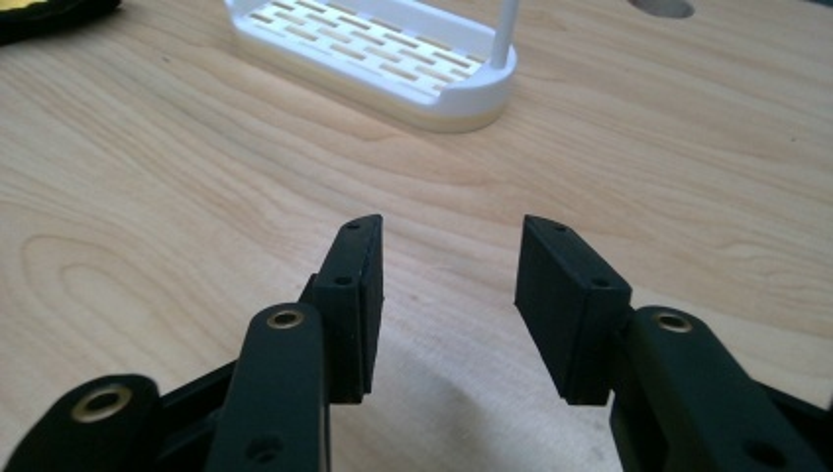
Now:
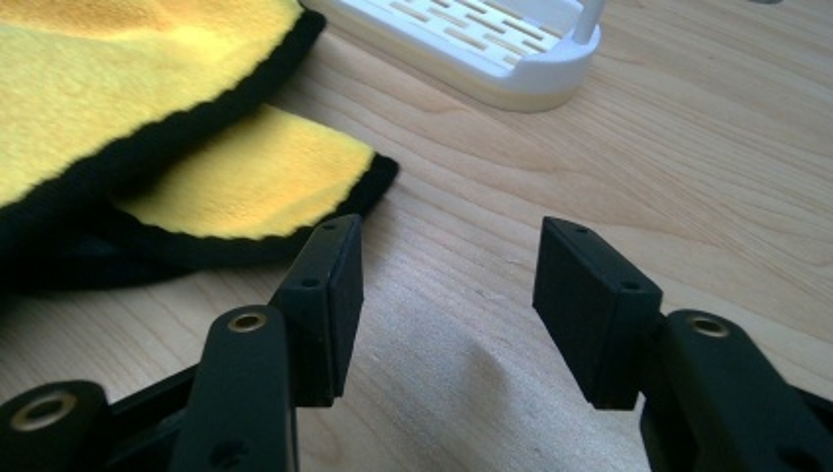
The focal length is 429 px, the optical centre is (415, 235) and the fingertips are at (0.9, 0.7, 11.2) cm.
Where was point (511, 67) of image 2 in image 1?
[439, 94]
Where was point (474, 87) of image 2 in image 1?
[408, 115]
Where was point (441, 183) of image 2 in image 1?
[378, 204]
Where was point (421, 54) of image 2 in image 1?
[358, 89]
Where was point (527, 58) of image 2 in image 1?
[453, 85]
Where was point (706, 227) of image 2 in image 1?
[620, 222]
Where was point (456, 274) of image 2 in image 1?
[393, 283]
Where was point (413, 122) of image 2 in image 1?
[353, 151]
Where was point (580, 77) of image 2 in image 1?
[506, 98]
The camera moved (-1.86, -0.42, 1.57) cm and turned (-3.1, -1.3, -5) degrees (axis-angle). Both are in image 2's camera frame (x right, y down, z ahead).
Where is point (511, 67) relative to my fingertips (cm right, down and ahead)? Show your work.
In image 1: (439, 94)
Lens distortion: small
With the camera's turn undone = (439, 94) rotated by (3.1, 1.3, 5) degrees = (463, 71)
Disparity in x = 463 − 511 = -48 px
Pixels from centre = 463 − 415 = 48 px
Depth = (focal length × move right − pixels from centre × move ahead) / disparity = (429 × (-1.86) − 48 × 1.57) / (-48) = (-797.94 − 75.36) / (-48) = -873.3 / (-48) = 18.2 cm
Right of the camera = (x − centre x) × depth / focal length = (511 − 415) × 18.2 / 429 = 4.1 cm
Down from the camera = (y − centre y) × depth / focal length = (67 − 235) × 18.2 / 429 = -7.1 cm
Offset = (right, down, depth) − fingertips = (4.1, -7.1, 18.2) − (0.9, 0.7, 11.2) = (3.2, -7.8, 7.0) cm
Is that point where the fingertips would close? no
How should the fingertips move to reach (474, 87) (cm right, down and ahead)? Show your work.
In image 1: (408, 115)
Lens distortion: small
With the camera's turn undone = (408, 115) rotated by (3.1, 1.3, 5) degrees = (429, 90)
Disparity in x = 429 − 474 = -45 px
Pixels from centre = 429 − 415 = 14 px
Depth = (focal length × move right − pixels from centre × move ahead) / disparity = (429 × (-1.86) − 14 × 1.57) / (-45) = (-797.94 − 21.98) / (-45) = -819.92 / (-45) = 18.2 cm
Right of the camera = (x − centre x) × depth / focal length = (474 − 415) × 18.2 / 429 = 2.5 cm
Down from the camera = (y − centre y) × depth / focal length = (87 − 235) × 18.2 / 429 = -6.3 cm
Offset = (right, down, depth) − fingertips = (2.5, -6.3, 18.2) − (0.9, 0.7, 11.2) = (1.6, -7.0, 7.0) cm
Is that point where the fingertips would close? no
